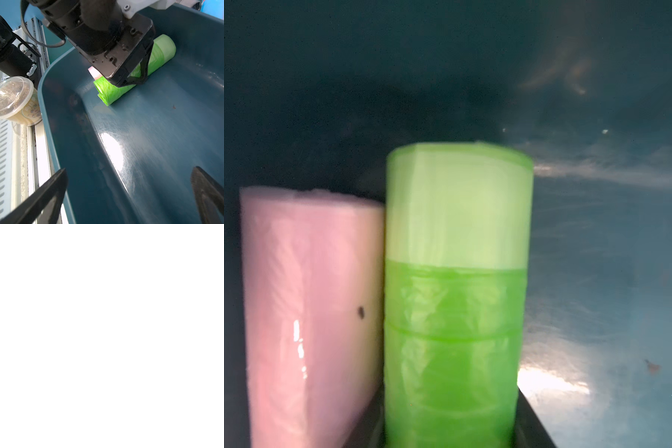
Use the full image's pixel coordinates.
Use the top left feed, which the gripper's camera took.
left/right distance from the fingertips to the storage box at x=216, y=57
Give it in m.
Right 0.130 meters

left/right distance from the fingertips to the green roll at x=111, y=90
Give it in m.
Left 0.025 meters

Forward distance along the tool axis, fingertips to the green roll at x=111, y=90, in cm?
Approximately 13.3 centimeters

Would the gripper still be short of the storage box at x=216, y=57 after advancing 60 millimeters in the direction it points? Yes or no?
Yes

